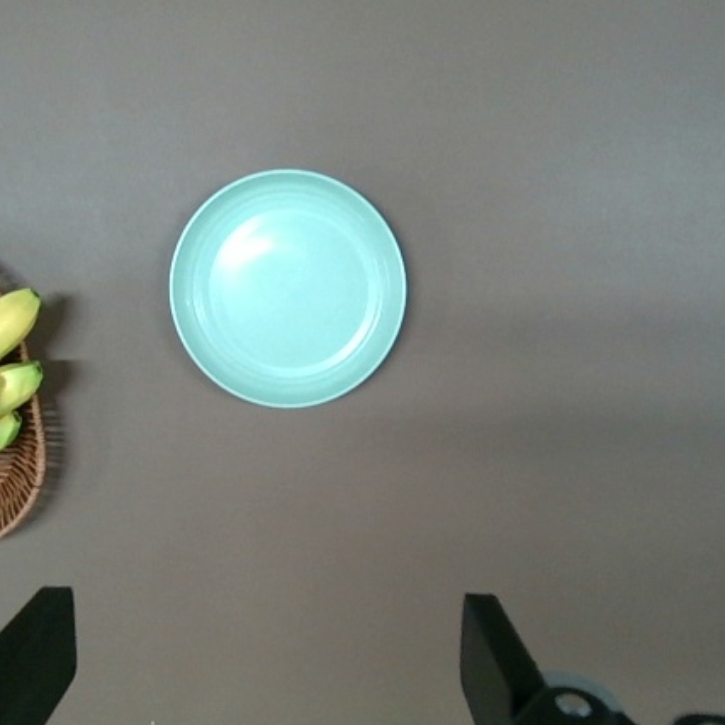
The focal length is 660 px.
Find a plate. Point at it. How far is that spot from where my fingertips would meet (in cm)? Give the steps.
Where the fingertips would meet: pixel (269, 631), depth ~ 16.4 cm
Plate: pixel (289, 281), depth ~ 56.9 cm
Ahead = object depth - fingertip depth = 56.9 - 16.4 = 40.5 cm
Right of the fingertips ~ -0.8 cm
Down from the fingertips ~ -15.0 cm
Straight-line distance = sqrt(ahead**2 + right**2 + down**2) = sqrt(40.5**2 + (-0.8)**2 + (-15.0)**2) = 43.2 cm
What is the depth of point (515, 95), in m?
0.542
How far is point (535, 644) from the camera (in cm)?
63.7
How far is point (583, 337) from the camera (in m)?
0.578
